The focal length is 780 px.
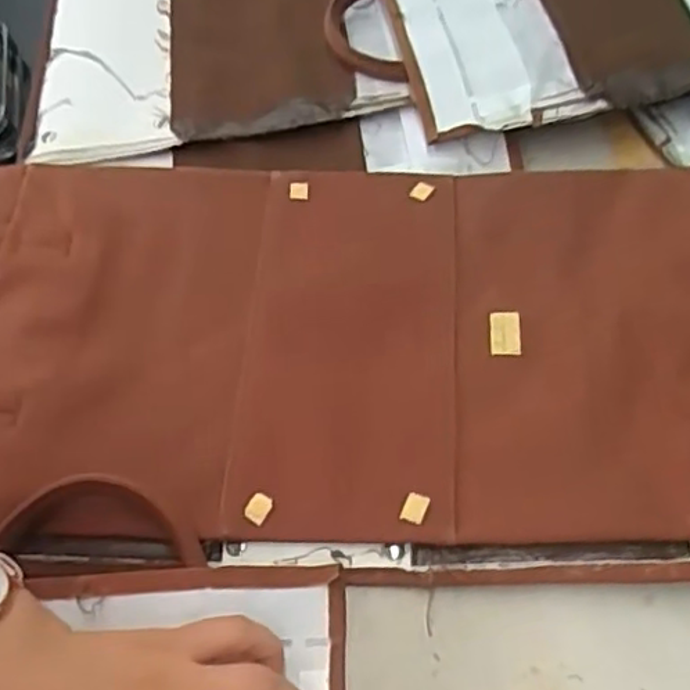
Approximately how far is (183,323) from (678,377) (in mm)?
257

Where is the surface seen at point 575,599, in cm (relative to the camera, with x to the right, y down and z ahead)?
(10.3, 11.3, 33.6)

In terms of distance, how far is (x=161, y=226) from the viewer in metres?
0.466

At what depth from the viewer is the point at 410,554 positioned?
0.353m

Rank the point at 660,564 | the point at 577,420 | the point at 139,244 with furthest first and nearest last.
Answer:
the point at 139,244, the point at 577,420, the point at 660,564

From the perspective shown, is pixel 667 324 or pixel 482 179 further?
pixel 482 179

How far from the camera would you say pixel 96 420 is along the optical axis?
397mm

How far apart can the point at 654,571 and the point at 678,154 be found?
0.280 m

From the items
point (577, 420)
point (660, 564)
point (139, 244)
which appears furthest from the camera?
point (139, 244)

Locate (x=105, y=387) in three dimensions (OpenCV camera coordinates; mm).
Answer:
(-122, 22, 409)

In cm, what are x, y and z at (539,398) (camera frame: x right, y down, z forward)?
(9.8, 2.7, 38.6)

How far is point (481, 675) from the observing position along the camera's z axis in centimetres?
32.5

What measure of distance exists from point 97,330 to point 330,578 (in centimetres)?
18.6

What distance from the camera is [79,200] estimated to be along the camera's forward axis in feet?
1.570

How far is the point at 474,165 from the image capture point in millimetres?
485

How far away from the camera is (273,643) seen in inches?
12.53

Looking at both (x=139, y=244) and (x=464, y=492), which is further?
(x=139, y=244)

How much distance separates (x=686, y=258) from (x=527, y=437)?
0.453 feet

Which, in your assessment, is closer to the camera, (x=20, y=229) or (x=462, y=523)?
(x=462, y=523)

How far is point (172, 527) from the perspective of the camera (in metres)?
0.363

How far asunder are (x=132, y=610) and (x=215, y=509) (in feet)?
0.187

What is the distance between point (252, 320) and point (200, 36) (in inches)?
11.35

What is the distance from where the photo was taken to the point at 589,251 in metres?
0.430
